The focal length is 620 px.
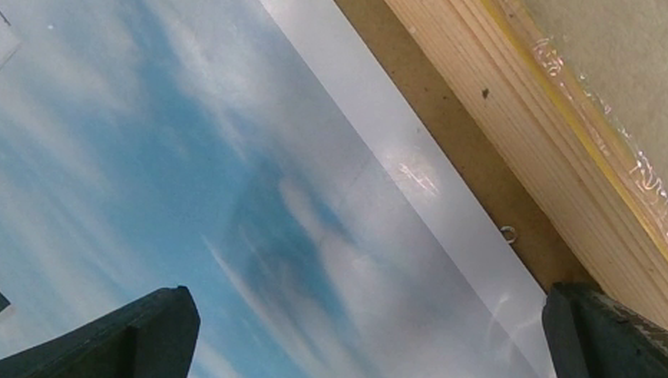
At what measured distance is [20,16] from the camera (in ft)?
0.551

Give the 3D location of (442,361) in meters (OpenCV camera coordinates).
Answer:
(0.030, 0.047, 0.164)

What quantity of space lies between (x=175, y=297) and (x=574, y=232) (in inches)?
3.57

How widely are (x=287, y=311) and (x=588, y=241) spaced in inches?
3.29

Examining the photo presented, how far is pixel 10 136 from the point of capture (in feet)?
0.593

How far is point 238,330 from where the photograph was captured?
18.0 cm

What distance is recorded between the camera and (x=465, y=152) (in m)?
0.141

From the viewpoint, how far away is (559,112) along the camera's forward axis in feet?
0.419

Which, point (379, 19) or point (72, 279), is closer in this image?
point (379, 19)

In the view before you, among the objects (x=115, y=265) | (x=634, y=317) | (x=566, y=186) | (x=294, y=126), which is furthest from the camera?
(x=115, y=265)

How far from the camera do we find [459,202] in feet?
0.482

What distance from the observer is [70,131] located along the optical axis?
17.4cm

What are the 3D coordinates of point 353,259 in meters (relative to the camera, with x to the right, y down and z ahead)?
(0.006, 0.019, 0.162)

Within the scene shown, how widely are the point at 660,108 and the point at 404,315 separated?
0.082m

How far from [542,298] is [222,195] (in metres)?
0.087

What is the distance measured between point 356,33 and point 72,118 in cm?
8.3

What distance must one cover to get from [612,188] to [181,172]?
0.108 metres

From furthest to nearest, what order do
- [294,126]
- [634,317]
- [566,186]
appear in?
[294,126] > [566,186] > [634,317]

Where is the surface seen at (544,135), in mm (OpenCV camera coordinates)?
(46, -12, 131)

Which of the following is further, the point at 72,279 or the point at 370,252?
the point at 72,279

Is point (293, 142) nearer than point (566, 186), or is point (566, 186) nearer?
point (566, 186)

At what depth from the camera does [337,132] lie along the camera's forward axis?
15.2 cm

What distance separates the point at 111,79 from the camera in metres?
0.166
